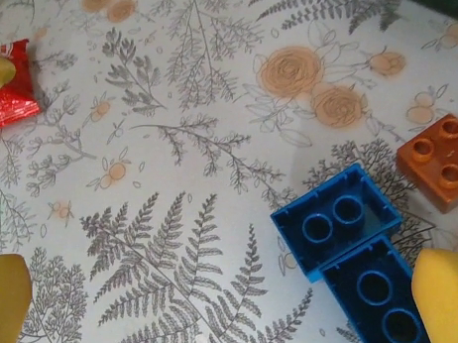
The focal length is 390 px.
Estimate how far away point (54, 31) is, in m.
0.363
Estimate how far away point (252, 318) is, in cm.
18.2
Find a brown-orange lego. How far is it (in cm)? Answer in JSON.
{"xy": [448, 162], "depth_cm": 16.7}
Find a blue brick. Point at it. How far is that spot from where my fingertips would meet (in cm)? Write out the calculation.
Where the fingertips would meet: at (221, 272), depth ~ 9.3 cm
Blue brick: at (347, 211), depth ~ 17.6 cm
Ahead = object depth - fingertip depth = 17.6 - 9.3 = 8.3 cm
Right of the fingertips ~ 5.8 cm
Down from the fingertips ~ 0.4 cm
Distance = sqrt(ahead**2 + right**2 + down**2) = sqrt(8.3**2 + 5.8**2 + 0.4**2) = 10.1 cm
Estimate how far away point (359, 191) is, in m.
0.179
